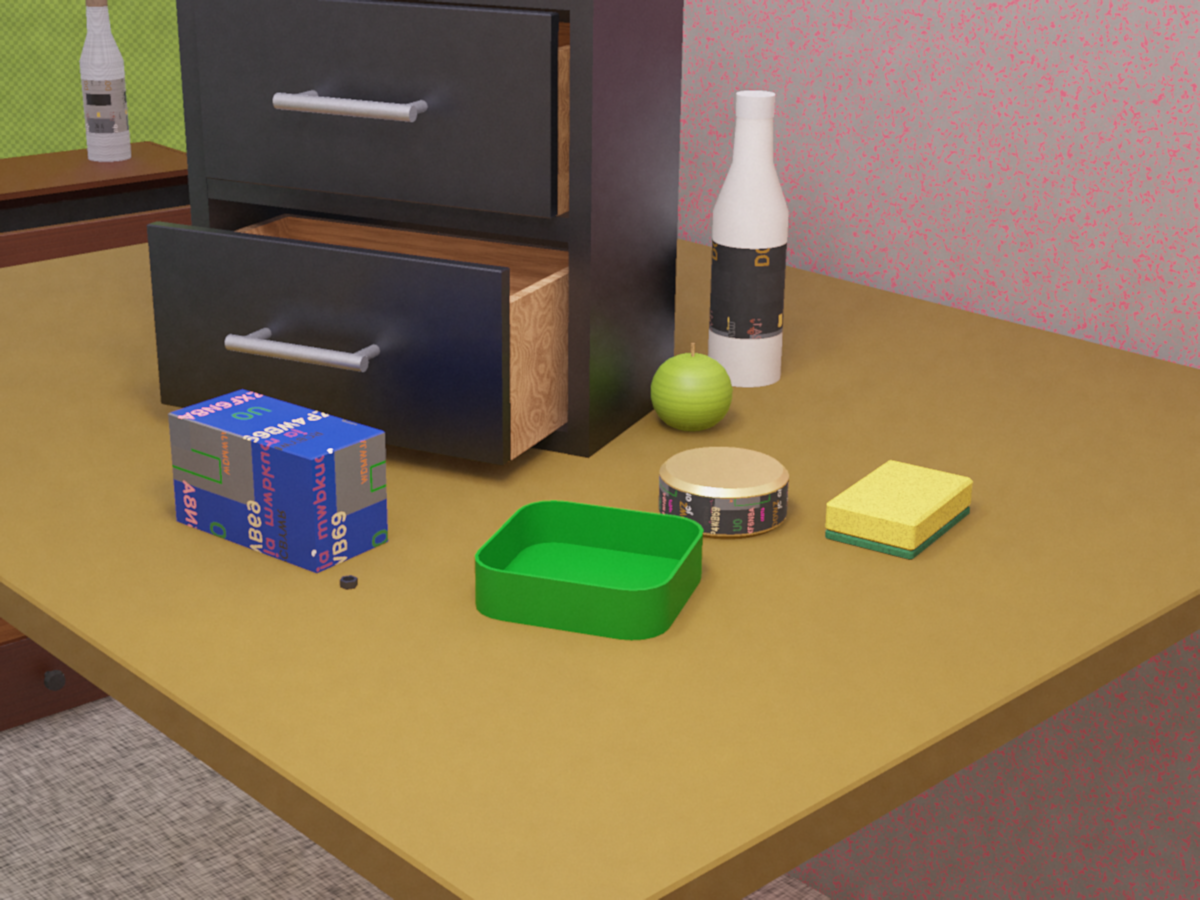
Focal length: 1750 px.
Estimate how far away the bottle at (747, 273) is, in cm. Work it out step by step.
True size ≈ 23.5 cm
Endpoints: (742, 386), (756, 91)
Apparent size = √((756 − 742)² + (386 − 91)²) = 295 px
Depth = focal length × true size / apparent size = 1750 × 23.5 / 295 = 139.4 cm
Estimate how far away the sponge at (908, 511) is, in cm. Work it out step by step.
True size ≈ 8.3 cm
Endpoints: (837, 496), (956, 522)
Apparent size = √((956 − 837)² + (522 − 496)²) = 122 px
Depth = focal length × true size / apparent size = 1750 × 8.3 / 122 = 119.1 cm
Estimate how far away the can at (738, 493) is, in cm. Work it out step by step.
True size ≈ 8.3 cm
Endpoints: (659, 493), (787, 493)
Apparent size = 787 − 659 = 128 px
Depth = focal length × true size / apparent size = 1750 × 8.3 / 128 = 113.5 cm
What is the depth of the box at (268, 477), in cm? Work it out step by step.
True size ≈ 14.7 cm
Endpoints: (171, 449), (386, 513)
Apparent size = √((386 − 171)² + (513 − 449)²) = 224 px
Depth = focal length × true size / apparent size = 1750 × 14.7 / 224 = 114.8 cm
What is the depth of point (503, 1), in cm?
117.7
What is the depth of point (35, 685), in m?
2.309
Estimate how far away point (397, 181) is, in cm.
124.3
